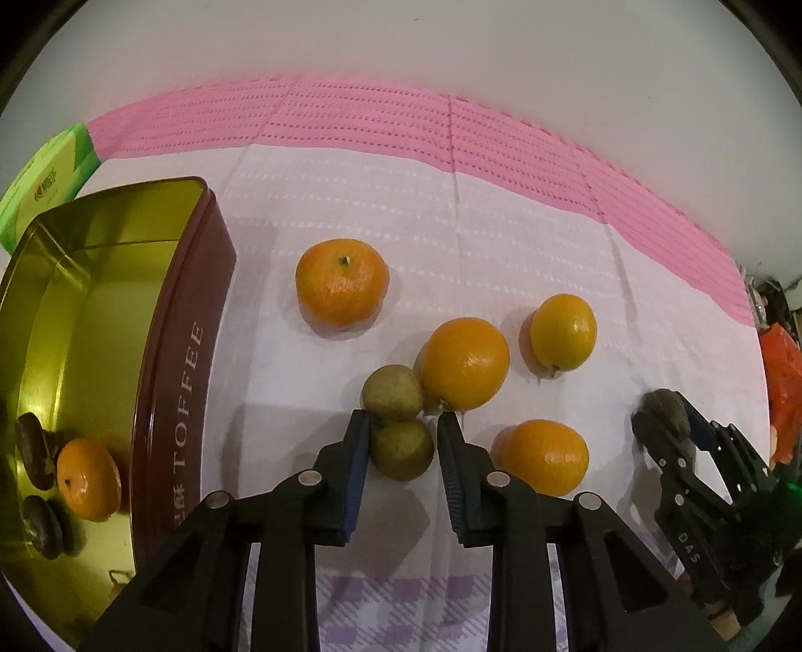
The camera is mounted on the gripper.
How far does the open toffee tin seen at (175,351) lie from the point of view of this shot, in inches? 3.5 in
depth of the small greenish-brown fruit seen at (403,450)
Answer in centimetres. 10.5 cm
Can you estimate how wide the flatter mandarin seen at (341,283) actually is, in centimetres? 3.8 cm
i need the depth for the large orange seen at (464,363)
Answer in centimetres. 11.0 cm
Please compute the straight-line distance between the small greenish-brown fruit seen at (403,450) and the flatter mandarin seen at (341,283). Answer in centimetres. 6.6 cm
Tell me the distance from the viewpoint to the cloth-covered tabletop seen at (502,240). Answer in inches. 7.1 in
